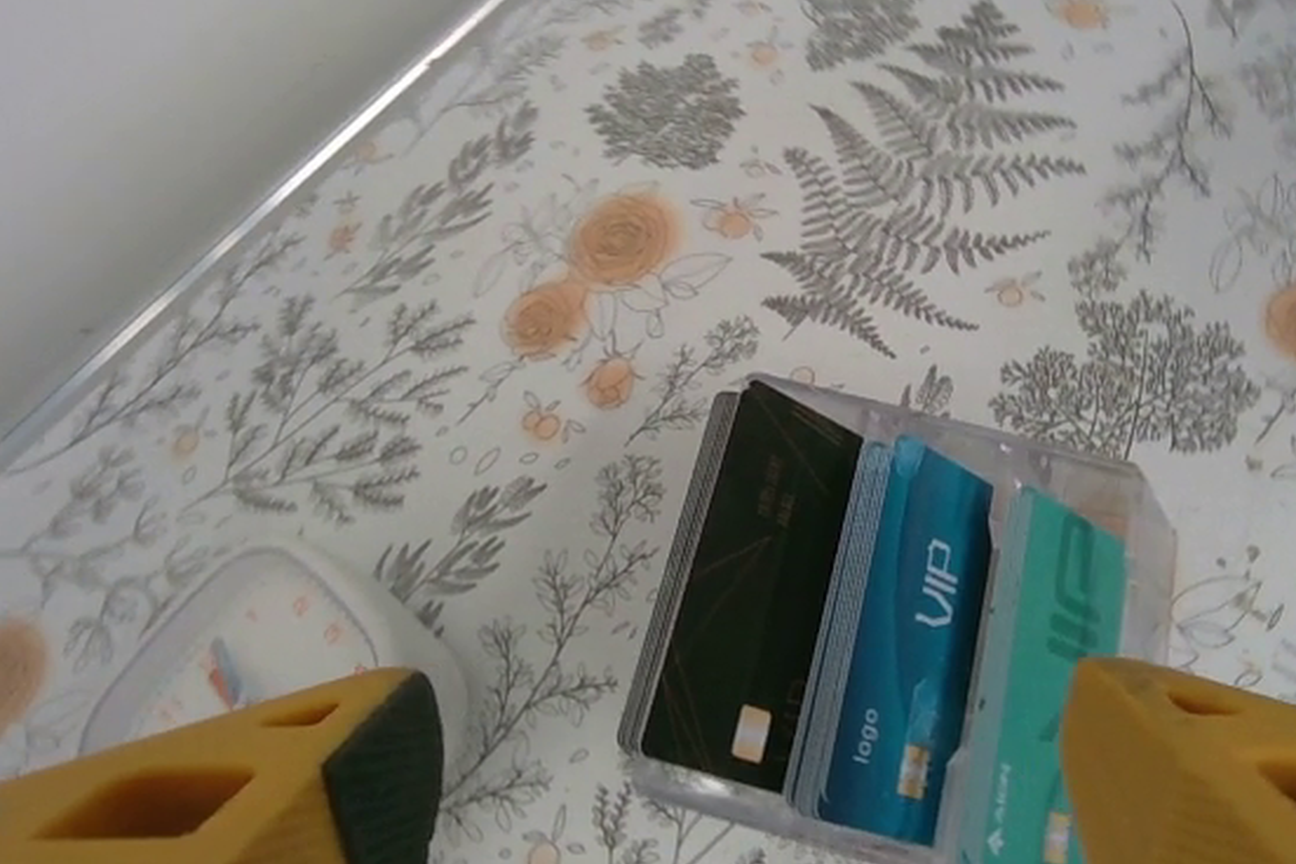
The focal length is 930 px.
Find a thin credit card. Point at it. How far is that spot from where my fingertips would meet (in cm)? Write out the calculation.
Where the fingertips would meet: at (748, 711), depth ≈ 9.3 cm
Thin credit card: at (923, 595), depth ≈ 22.2 cm
Forward = object depth - fingertip depth = 22.2 - 9.3 = 12.9 cm
Right of the fingertips ≈ 4.5 cm
Down from the fingertips ≈ 2.0 cm
Total distance = sqrt(forward^2 + right^2 + down^2) = sqrt(12.9^2 + 4.5^2 + 2.0^2) = 13.8 cm
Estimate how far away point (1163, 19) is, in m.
0.341
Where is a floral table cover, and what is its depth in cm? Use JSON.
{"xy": [1050, 120], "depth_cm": 33.1}
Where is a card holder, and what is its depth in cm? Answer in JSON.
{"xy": [1076, 529], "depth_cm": 23.1}
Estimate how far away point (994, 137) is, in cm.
33.2
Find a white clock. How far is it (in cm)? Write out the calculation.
Location: (282, 623)
Edges: (141, 644), (453, 658)
Size in the image = sqrt((453 - 141)^2 + (658 - 644)^2) = 312 px
Actual size ≈ 9.1 cm
Distance = focal length * actual size / size in the image = 930 * 9.1 / 312 = 27.1 cm
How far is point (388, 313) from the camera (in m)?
0.349
